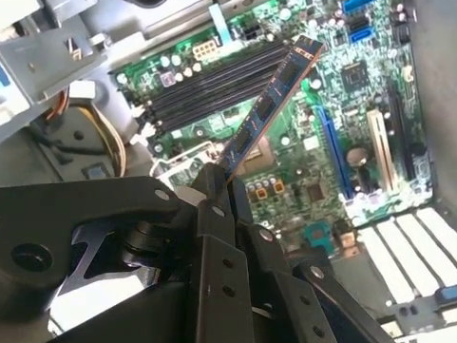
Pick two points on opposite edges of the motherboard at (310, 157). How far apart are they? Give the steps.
Real span ~ 25.3 cm
Edges: (247, 10), (352, 254)
Span in the image = sqrt((352 - 247)**2 + (254 - 10)**2) = 266 px
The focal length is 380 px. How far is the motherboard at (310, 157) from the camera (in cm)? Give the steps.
Depth = focal length * real span / span in the image = 380 * 25.3 / 266 = 36.1 cm
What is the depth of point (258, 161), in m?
0.371
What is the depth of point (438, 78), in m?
0.293
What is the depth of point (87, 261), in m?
0.098
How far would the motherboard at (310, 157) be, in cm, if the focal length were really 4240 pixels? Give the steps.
Depth = focal length * real span / span in the image = 4240 * 25.3 / 266 = 403.3 cm
